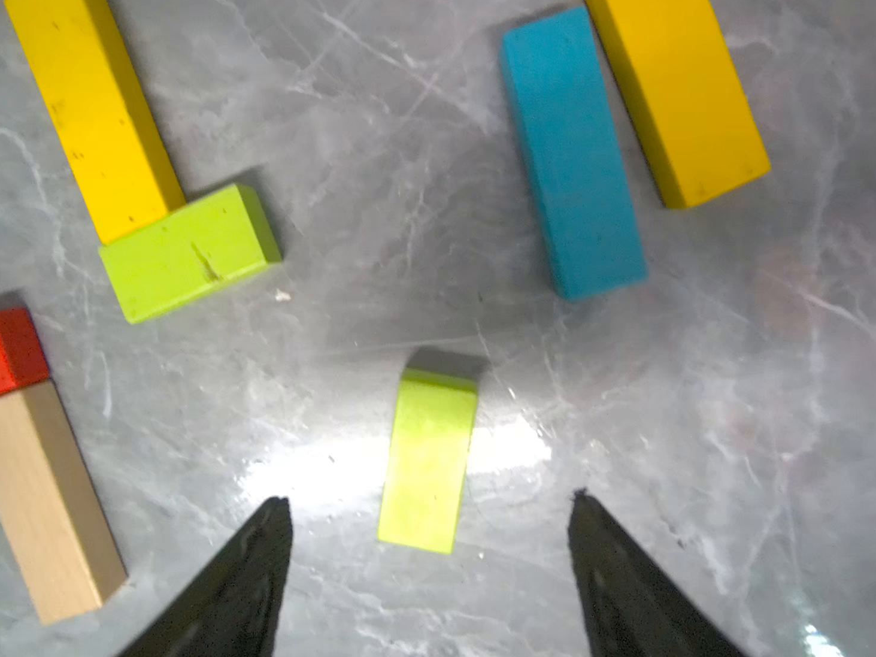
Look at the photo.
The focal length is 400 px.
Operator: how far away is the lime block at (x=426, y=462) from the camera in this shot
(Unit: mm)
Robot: It's about 151 mm away.
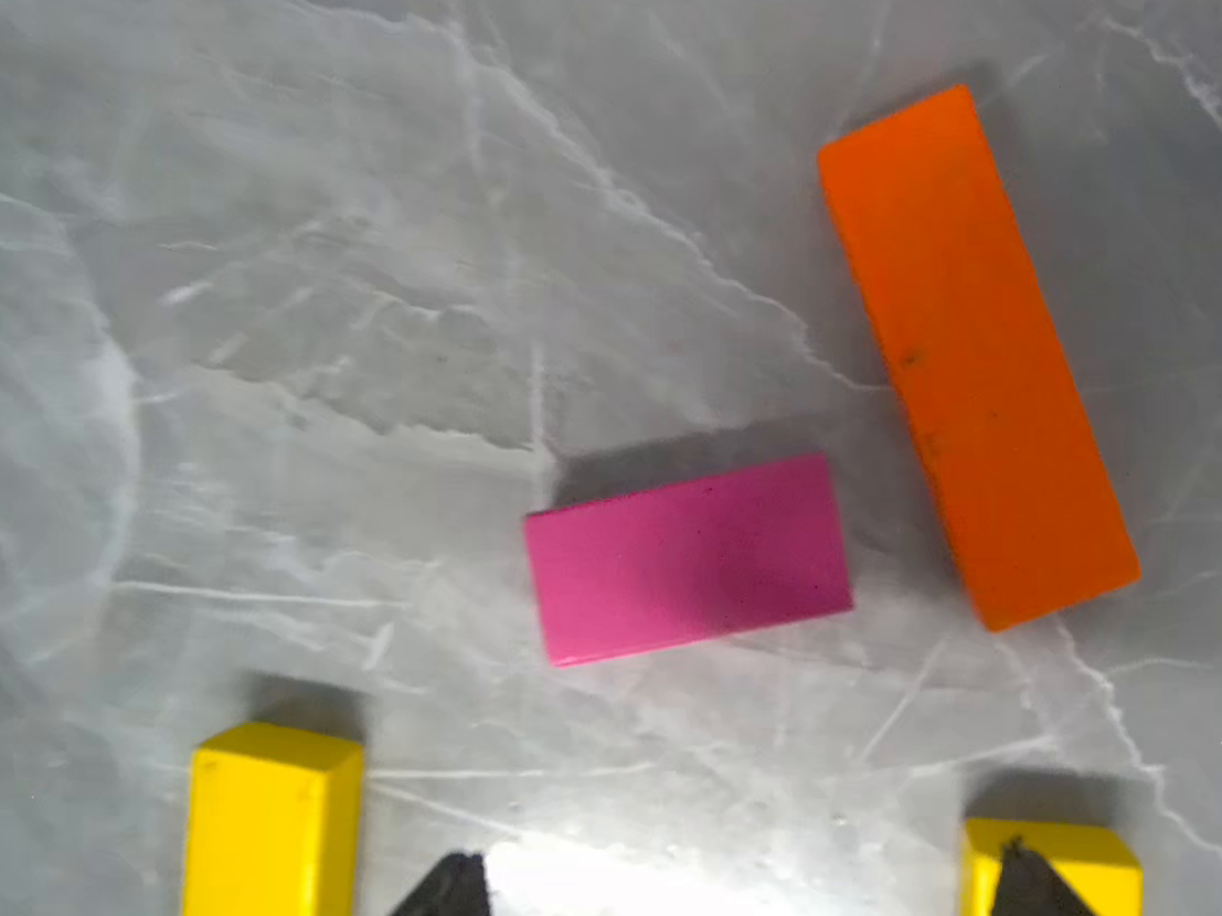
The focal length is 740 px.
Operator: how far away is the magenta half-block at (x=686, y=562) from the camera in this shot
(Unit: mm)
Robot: It's about 142 mm away.
